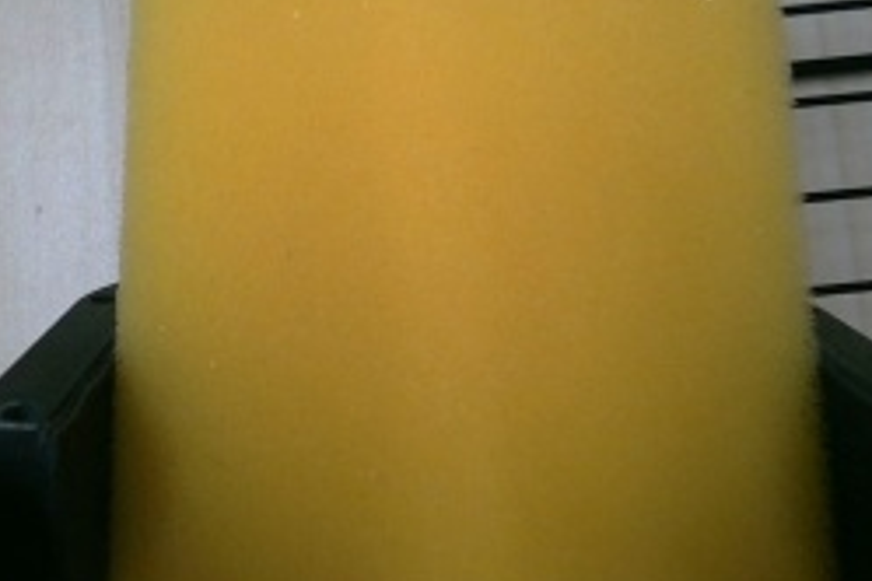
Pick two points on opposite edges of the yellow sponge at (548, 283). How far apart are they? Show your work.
Physical size ≈ 6.7 cm
Opposite edges: (120, 283), (803, 283)
Size in pixels = 803 − 120 = 683 px
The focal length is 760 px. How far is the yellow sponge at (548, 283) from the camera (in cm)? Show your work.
Distance from the camera = focal length × physical size / size in pixels = 760 × 6.7 / 683 = 7.5 cm
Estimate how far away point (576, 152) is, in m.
0.07
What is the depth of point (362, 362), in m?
0.07
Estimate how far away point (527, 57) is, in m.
0.07
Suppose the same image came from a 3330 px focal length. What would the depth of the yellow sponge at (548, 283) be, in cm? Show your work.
Distance from the camera = focal length × physical size / size in pixels = 3330 × 6.7 / 683 = 32.7 cm
